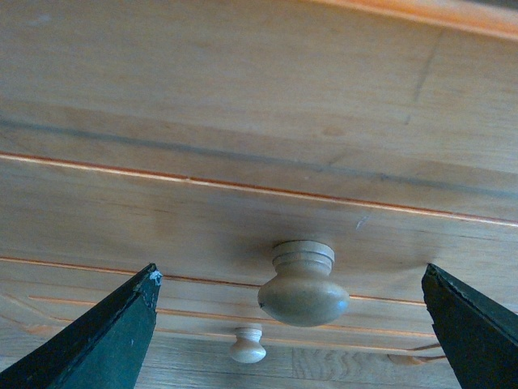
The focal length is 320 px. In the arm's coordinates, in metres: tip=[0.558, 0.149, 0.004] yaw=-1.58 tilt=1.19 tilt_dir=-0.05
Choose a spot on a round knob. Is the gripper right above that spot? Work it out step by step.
Round knob: at (247, 350)
Where the gripper would land: (284, 270)
Error right in the image ≈ 0.000 m
Error up in the image ≈ 0.007 m (measured in the arm's xy plane; from this camera angle, the point appears below the landing spot)
Image right, in the arm's axes = (cos(yaw), sin(yaw)) = (cos(-1.58), sin(-1.58)) = (-0.009, -1.000)
Image up, in the arm's axes = (-sin(yaw), cos(yaw)) = (1.000, -0.009)
Move = error right · image right + error up · image up = 0.000 · (-0.009, -1.000) + 0.007 · (1.000, -0.009) = (0.007, 0.000) m
Target = tip + move = (0.558, 0.149) + (0.007, 0.000) = (0.565, 0.149) m
Distance to move = √(0.007² + 0.000²) = 0.007 m
Lined up (within 0.02 m)? 0.007 < 0.02, so yes
